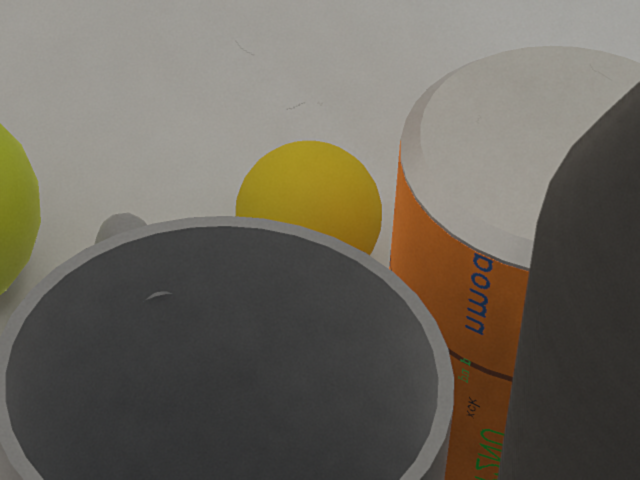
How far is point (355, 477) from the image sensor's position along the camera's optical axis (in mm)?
462

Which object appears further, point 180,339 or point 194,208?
point 194,208

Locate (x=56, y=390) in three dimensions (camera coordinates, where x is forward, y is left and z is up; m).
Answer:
(0.430, 0.055, -0.031)

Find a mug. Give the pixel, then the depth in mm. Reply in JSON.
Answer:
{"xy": [222, 361], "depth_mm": 453}

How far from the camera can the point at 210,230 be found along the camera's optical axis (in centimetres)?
42.5

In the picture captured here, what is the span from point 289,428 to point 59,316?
0.234 feet

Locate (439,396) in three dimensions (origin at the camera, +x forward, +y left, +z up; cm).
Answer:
(39.3, -2.3, -3.0)

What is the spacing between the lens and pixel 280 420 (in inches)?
18.26

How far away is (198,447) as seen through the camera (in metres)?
0.472

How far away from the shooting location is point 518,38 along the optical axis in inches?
25.54

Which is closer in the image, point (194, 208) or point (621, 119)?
point (621, 119)

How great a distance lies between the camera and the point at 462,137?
1.465 feet

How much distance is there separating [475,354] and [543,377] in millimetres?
206

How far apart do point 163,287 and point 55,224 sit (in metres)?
0.154

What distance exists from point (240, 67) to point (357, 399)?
0.210 meters

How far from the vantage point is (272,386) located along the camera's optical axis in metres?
0.457

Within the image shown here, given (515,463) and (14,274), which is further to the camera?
(14,274)

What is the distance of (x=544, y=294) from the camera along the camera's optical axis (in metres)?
0.240
